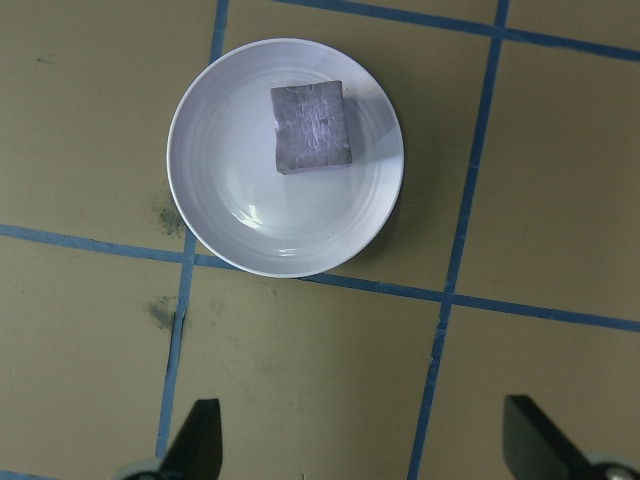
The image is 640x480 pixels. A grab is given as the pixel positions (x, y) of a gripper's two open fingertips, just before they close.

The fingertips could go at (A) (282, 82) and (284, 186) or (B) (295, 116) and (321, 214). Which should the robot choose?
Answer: A

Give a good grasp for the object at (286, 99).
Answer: [[265, 137], [357, 126]]

